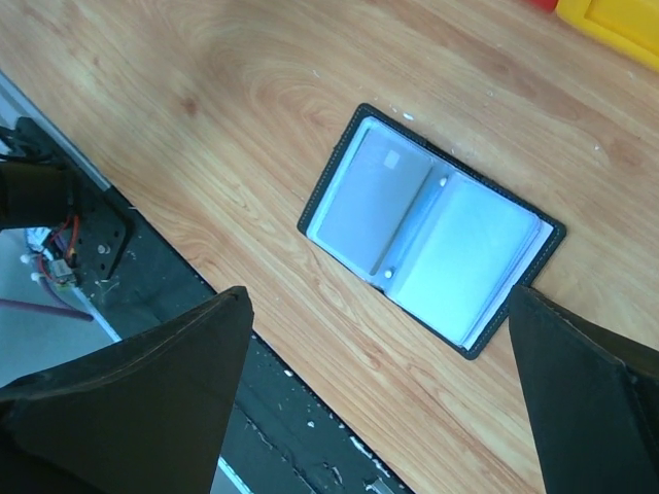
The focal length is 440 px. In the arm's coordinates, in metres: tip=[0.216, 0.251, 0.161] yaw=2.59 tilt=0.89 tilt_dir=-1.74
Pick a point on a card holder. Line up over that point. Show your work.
Card holder: pixel (420, 225)
Going straight down, the gripper lands at: (465, 258)
Offset right in the image ≈ -0.029 m
Offset up in the image ≈ 0.021 m
Image right, in the arm's axes = (cos(yaw), sin(yaw)) = (cos(2.59), sin(2.59)) = (-0.852, 0.524)
Image up, in the arm's axes = (-sin(yaw), cos(yaw)) = (-0.524, -0.852)
Move = offset right × image right + offset up × image up = -0.029 × (-0.852, 0.524) + 0.021 × (-0.524, -0.852) = (0.014, -0.033) m
Goal = tip + move = (0.216, 0.251) + (0.014, -0.033) = (0.230, 0.218) m
Distance to move = √(0.014² + (-0.033)²) = 0.036 m
Lined up before the move (within 0.02 m)? 0.036 ≥ 0.02, so no
